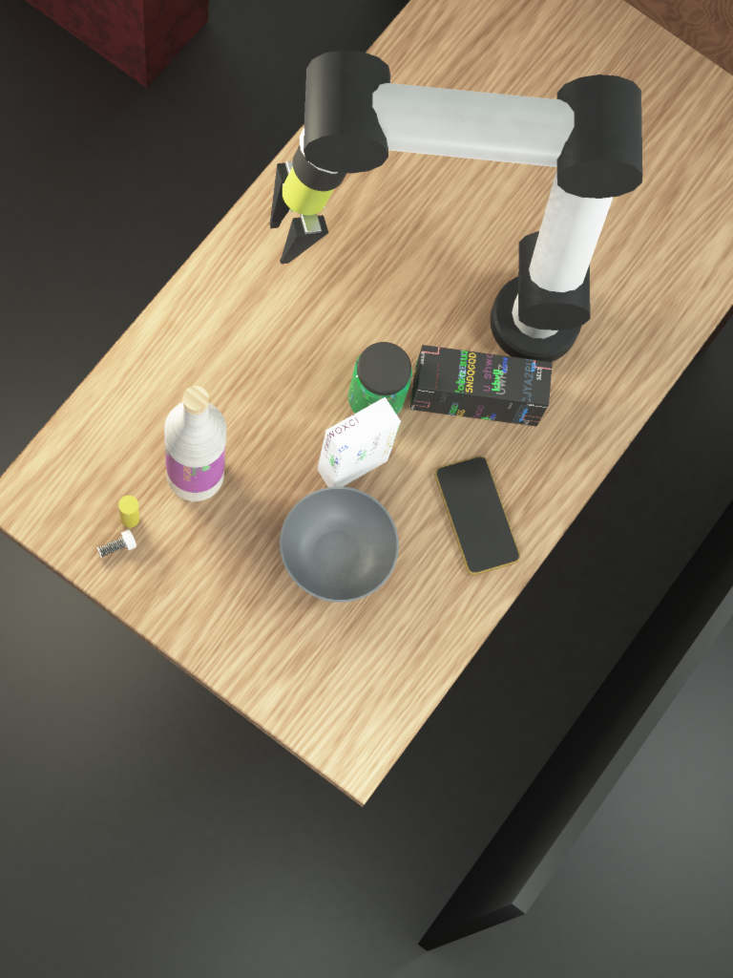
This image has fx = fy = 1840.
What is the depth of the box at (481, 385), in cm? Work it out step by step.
Physical span ≈ 17.9 cm
Opposite edges: (413, 376), (548, 394)
Span in the image = √((548 − 413)² + (394 − 376)²) = 136 px
Distance from the camera = focal length × physical span / span in the image = 1840 × 17.9 / 136 = 242.2 cm
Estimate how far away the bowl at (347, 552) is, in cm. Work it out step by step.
Physical span ≈ 15.4 cm
Opposite edges: (297, 502), (381, 586)
Span in the image = √((381 − 297)² + (586 − 502)²) = 119 px
Distance from the camera = focal length × physical span / span in the image = 1840 × 15.4 / 119 = 238.1 cm
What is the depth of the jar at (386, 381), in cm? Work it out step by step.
Physical span ≈ 7.3 cm
Opposite edges: (354, 373), (408, 387)
Span in the image = √((408 − 354)² + (387 − 373)²) = 56 px
Distance from the camera = focal length × physical span / span in the image = 1840 × 7.3 / 56 = 239.9 cm
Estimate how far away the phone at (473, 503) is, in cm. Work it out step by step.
Physical span ≈ 15.2 cm
Opposite edges: (459, 462), (495, 568)
Span in the image = √((495 − 459)² + (568 − 462)²) = 112 px
Distance from the camera = focal length × physical span / span in the image = 1840 × 15.2 / 112 = 249.7 cm
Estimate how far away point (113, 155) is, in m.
3.434
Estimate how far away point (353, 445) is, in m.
2.291
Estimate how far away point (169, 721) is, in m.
3.141
